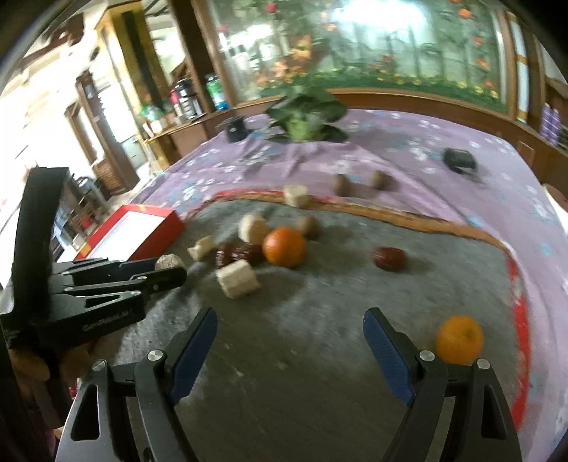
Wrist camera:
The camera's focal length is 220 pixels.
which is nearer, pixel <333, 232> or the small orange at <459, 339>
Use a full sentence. Measured from the camera, the closer of pixel <333, 232> and the small orange at <459, 339> is the small orange at <459, 339>.
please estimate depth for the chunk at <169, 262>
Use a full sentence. Measured from the camera, the chunk at <169, 262> is 18.6 cm away.
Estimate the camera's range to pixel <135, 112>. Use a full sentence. Pixel <135, 112> lies at roughly 141.1 cm from the camera.
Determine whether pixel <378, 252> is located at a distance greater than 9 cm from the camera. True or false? true
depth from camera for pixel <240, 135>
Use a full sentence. By my estimate, pixel <240, 135> is 49.9 cm from the camera.
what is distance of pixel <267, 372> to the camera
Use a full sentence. Looking through the camera, pixel <267, 372> is about 13.4 cm away.
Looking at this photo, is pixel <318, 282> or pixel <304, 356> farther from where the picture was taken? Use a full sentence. Of the two, pixel <318, 282> and pixel <304, 356>, the farther is pixel <318, 282>.
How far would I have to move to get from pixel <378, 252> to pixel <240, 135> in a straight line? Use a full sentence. The real-world distance between pixel <378, 252> and pixel <240, 135> is approximately 49.1 cm.
